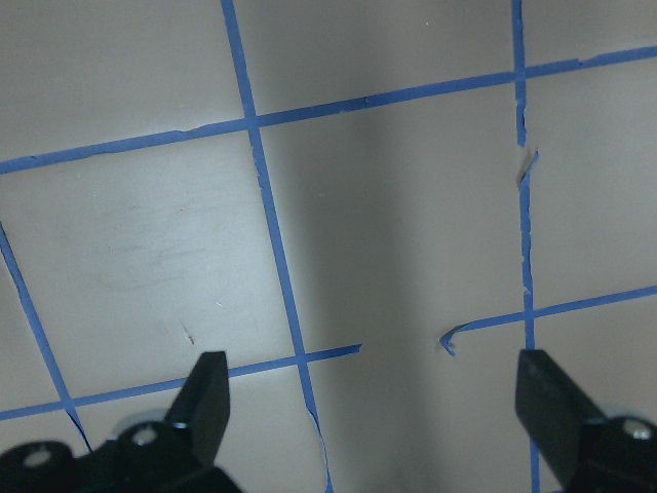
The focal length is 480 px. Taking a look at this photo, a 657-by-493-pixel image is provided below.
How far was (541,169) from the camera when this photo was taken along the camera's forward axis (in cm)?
45.3

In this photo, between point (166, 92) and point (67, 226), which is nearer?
point (166, 92)

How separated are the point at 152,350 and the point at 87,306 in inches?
2.91

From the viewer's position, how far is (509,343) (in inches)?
20.04

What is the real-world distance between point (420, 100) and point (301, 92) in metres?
0.105

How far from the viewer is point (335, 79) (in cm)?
41.3

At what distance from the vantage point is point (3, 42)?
1.254 ft

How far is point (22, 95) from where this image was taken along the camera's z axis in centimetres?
39.5

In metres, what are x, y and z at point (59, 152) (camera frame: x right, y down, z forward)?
(-0.239, -0.079, 0.412)

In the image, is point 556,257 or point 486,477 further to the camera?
point 486,477

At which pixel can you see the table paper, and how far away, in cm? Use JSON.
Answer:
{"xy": [360, 206], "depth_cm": 45.0}

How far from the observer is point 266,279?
464 mm

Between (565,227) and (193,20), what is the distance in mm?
389

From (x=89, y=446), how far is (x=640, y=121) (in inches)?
25.08

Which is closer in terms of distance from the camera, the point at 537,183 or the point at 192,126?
the point at 192,126

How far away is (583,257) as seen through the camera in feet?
1.593

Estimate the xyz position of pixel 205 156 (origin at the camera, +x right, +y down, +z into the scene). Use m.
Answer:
(-0.116, -0.078, 0.424)

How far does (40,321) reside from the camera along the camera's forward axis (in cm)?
45.7
